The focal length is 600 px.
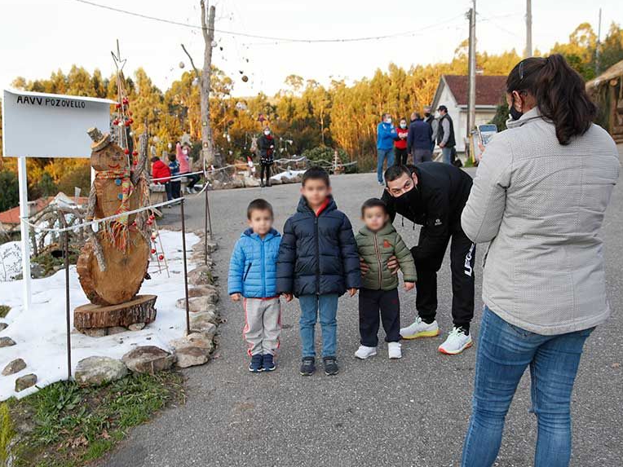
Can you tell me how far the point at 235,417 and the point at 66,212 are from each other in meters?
2.90

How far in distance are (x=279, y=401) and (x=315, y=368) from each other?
0.57 m

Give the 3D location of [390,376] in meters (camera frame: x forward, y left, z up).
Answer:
(4.26, -0.56, -1.01)

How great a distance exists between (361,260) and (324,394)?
3.40 feet

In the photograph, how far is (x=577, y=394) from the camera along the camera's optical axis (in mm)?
3838

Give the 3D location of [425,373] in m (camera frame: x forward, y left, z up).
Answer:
(4.28, -0.81, -1.00)

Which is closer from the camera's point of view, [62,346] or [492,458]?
[492,458]

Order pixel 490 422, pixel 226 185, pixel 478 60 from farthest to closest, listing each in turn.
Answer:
pixel 478 60
pixel 226 185
pixel 490 422

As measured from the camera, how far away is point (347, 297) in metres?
6.43

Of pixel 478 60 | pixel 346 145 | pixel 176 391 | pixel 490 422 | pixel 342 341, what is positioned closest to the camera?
pixel 490 422

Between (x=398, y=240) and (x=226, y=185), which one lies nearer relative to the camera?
(x=398, y=240)

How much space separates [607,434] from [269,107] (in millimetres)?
36484

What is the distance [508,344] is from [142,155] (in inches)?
166

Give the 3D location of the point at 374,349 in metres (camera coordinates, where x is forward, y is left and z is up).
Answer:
(4.65, -0.49, -0.90)

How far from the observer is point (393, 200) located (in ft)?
14.6

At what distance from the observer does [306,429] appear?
3581 mm

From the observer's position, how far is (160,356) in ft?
15.2

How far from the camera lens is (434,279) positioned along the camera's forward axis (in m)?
4.89

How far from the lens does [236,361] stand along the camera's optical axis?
4.79m

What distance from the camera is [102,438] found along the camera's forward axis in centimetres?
377

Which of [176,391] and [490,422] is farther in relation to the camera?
[176,391]

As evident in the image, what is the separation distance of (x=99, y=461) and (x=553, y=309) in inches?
108

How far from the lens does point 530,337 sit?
7.34 ft
